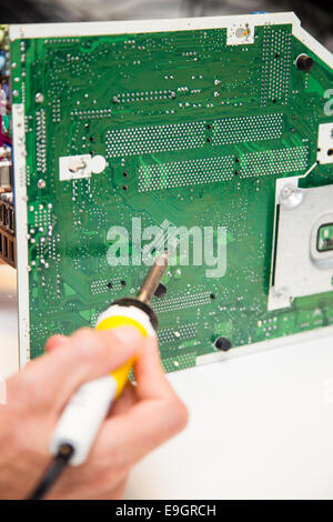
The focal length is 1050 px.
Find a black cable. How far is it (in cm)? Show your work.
Location: (53, 472)
Edges: (34, 499), (70, 445)
Size in pixels = sqrt((70 - 34)^2 + (499 - 445)^2) = 65 px
Physical size: about 3.6 cm
Depth = focal length * physical size / size in pixels = 1050 * 3.6 / 65 = 58.2 cm
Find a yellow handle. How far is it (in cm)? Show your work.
Location: (129, 364)
Edges: (120, 315), (120, 393)
Size in pixels = 393 - 315 = 78 px
Physical size: about 4.9 cm
Depth = focal length * physical size / size in pixels = 1050 * 4.9 / 78 = 66.0 cm
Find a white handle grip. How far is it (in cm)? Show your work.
Location: (83, 418)
Edges: (54, 454), (107, 375)
Size in pixels = sqrt((107 - 54)^2 + (454 - 375)^2) = 95 px
Physical size: about 5.5 cm
Depth = focal length * physical size / size in pixels = 1050 * 5.5 / 95 = 60.8 cm
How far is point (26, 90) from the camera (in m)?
0.769
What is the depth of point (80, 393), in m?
0.622
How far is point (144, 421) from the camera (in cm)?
63.1
